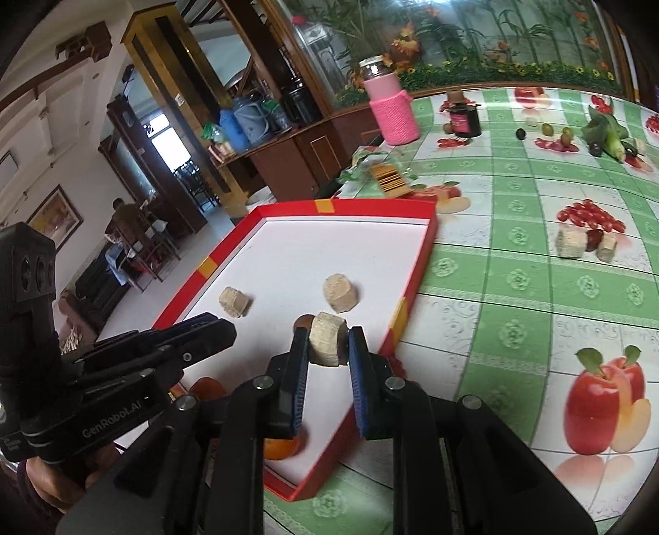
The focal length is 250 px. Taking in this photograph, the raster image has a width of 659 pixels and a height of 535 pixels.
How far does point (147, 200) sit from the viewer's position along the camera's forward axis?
3364 mm

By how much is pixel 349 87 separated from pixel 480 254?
137.2 centimetres

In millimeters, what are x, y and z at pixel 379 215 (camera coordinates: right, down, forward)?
(57, -61, 265)

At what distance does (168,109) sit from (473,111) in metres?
2.283

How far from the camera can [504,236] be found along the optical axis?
7.46 inches

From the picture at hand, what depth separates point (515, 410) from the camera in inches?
3.92

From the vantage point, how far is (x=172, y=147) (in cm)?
355.7

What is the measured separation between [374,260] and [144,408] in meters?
0.209

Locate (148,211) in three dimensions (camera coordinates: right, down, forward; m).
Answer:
(-2.649, -0.885, 3.011)

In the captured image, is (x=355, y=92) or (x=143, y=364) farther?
(x=355, y=92)

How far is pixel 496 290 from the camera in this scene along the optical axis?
16.1 centimetres

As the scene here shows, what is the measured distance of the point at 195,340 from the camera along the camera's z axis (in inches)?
4.89

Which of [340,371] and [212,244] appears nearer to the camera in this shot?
[340,371]

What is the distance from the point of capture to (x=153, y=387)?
78mm

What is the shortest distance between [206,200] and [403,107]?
13.965ft

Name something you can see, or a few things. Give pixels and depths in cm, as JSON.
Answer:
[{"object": "worktop", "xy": [515, 288], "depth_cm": 15.3}, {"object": "beige chunk", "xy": [325, 344], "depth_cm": 11.1}]

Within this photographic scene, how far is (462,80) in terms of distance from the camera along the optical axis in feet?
2.689

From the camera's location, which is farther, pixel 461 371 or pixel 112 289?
pixel 112 289
